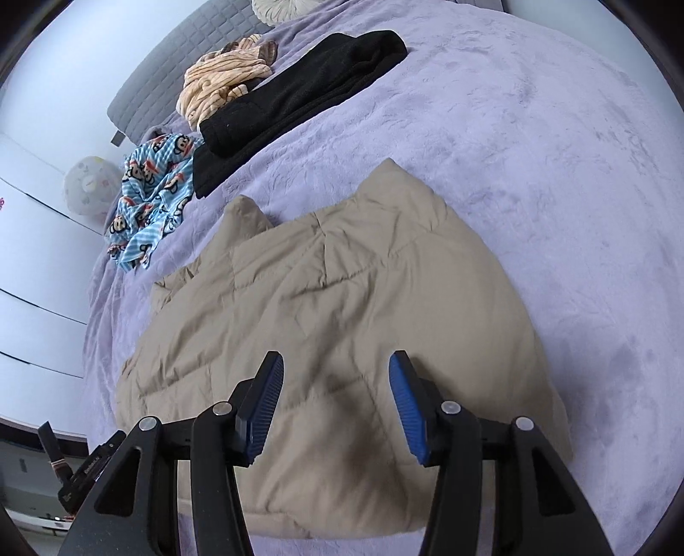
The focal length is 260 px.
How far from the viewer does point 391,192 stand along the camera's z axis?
18.6 centimetres

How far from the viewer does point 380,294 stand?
15.8 cm

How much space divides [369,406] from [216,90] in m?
0.803

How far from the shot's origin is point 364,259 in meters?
0.171

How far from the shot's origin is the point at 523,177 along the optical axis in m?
0.167

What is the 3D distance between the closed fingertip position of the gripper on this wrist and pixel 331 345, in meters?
0.026

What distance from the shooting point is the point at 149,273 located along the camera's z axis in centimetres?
43.5

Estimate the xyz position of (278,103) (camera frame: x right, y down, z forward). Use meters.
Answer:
(-0.104, -0.351, 0.393)

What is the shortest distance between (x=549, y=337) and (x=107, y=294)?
1055mm

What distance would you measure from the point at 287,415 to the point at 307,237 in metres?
0.132

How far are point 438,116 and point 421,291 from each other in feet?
0.752

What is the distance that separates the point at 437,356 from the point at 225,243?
0.209 metres

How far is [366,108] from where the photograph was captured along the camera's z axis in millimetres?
302

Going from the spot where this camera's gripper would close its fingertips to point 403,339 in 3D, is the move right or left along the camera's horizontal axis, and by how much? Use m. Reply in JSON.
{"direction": "right", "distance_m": 0.037}

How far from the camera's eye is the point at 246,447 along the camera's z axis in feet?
0.211

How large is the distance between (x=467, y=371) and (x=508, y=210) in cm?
13.7

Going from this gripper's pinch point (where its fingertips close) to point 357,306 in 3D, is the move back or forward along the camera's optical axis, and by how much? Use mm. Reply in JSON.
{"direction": "forward", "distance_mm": 30}

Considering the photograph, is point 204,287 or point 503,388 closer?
point 503,388

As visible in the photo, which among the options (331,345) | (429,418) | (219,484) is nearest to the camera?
(219,484)

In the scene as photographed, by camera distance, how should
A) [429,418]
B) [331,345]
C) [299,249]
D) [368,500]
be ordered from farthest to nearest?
[299,249], [331,345], [368,500], [429,418]

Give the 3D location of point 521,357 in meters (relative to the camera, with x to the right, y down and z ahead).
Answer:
(0.099, 0.035, 0.111)

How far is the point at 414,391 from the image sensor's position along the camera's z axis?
3.42 inches

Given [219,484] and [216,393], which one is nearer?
[219,484]

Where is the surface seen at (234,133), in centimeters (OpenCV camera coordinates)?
(-17.6, -28.1, 38.5)

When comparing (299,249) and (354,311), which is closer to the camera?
(354,311)

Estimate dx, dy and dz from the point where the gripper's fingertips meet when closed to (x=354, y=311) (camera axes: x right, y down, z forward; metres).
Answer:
(0.011, -0.025, 0.030)

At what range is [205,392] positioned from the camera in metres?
0.181
